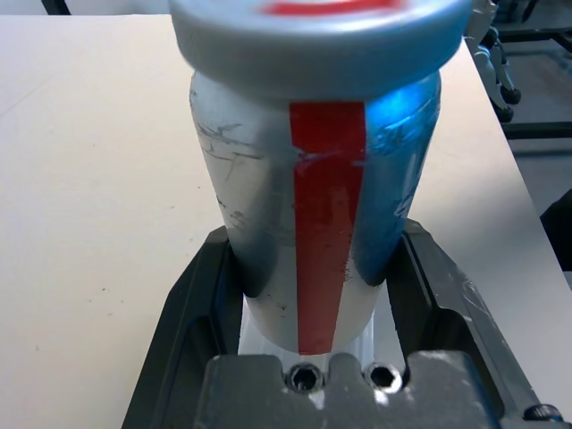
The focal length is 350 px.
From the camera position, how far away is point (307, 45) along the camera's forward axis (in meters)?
0.06

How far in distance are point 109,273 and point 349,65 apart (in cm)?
24.0

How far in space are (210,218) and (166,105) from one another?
0.20m

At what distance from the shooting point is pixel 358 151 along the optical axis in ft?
0.23

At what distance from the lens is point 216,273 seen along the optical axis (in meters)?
0.10

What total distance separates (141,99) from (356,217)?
0.41 m

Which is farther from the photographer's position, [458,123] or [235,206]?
[458,123]

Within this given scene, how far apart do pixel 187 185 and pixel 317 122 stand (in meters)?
0.26

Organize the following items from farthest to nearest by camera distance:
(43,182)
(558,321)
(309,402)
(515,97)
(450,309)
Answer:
(515,97) > (43,182) > (558,321) > (450,309) > (309,402)

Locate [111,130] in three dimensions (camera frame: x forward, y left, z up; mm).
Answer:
(379, 186, 93)

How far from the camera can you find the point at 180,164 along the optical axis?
333mm

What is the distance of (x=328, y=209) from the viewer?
0.273 feet

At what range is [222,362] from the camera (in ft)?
0.23

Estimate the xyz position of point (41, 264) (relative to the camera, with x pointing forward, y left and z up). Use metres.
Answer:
(0.254, 0.176, -0.035)

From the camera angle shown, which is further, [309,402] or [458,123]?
[458,123]

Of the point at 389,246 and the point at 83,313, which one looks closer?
the point at 389,246

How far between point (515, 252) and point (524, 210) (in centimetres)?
4.9

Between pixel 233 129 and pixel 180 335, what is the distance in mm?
50

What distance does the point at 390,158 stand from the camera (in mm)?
75

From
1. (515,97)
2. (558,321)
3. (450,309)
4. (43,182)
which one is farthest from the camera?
(515,97)

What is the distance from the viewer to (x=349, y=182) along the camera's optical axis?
0.254 feet

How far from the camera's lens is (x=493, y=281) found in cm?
23.5

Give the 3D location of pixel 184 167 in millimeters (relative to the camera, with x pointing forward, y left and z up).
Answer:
(331, 94, 45)
